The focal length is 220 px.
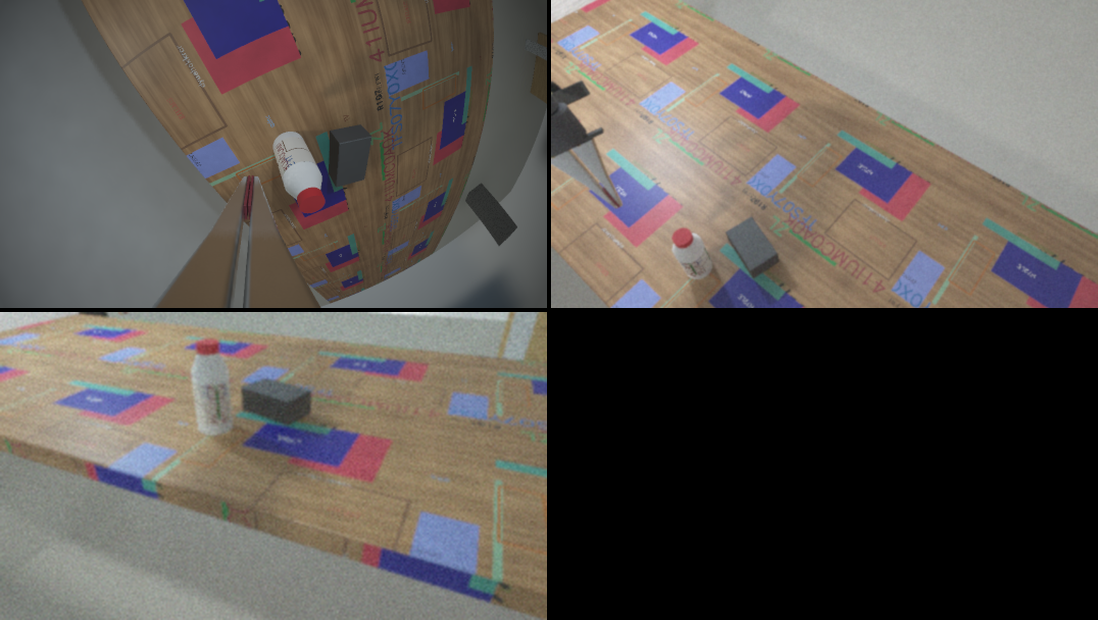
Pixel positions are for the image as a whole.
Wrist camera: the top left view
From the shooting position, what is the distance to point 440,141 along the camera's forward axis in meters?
0.40

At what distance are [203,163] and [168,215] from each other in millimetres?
409

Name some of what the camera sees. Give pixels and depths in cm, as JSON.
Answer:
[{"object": "bottle", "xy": [299, 172], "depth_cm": 25.5}, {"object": "block", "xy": [348, 154], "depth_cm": 31.8}]

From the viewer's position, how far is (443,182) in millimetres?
507

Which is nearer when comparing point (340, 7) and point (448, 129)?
point (340, 7)

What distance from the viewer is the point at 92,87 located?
0.47 meters

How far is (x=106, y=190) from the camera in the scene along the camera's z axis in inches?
16.44

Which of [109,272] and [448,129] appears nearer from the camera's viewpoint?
[109,272]

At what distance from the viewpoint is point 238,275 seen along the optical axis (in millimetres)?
857

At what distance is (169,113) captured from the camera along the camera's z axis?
27.1cm

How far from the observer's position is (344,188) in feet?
1.38

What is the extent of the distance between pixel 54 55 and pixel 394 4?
73.3 cm

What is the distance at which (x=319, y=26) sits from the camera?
23.8 centimetres

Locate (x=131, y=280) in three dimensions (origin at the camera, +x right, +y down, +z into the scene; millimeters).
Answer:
(-314, 281, 372)

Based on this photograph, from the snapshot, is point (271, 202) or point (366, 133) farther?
point (271, 202)

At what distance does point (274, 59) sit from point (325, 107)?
0.339 ft

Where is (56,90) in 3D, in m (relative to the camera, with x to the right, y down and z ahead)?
(-0.511, -0.151, 0.333)

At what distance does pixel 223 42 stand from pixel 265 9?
0.06 metres
